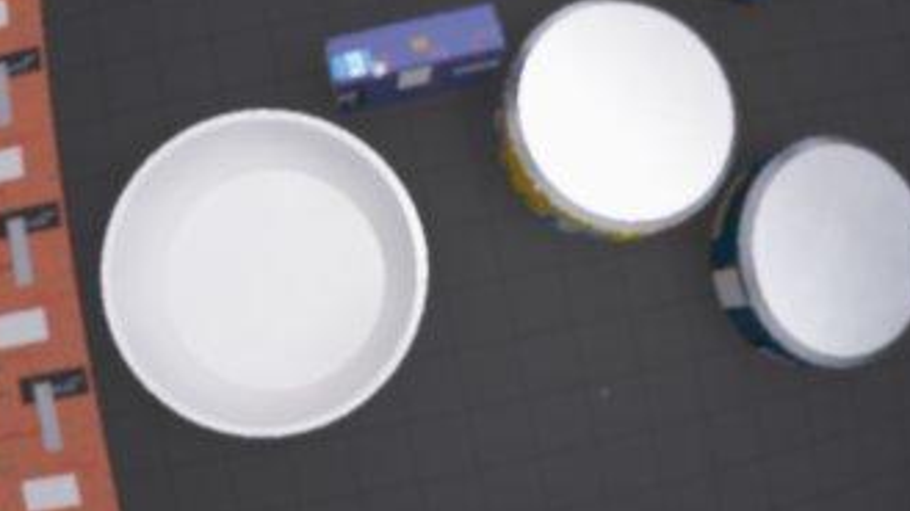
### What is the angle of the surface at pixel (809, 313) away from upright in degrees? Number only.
90

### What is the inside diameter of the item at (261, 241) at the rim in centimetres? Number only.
9.9

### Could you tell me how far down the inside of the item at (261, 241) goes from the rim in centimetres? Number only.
4.0

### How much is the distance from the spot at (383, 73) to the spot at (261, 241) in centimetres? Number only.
7.7

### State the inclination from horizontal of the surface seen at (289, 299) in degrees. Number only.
0

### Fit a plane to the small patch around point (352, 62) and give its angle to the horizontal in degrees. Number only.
1

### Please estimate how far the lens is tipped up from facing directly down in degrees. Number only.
8

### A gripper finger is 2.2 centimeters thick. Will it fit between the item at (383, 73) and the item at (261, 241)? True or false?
false

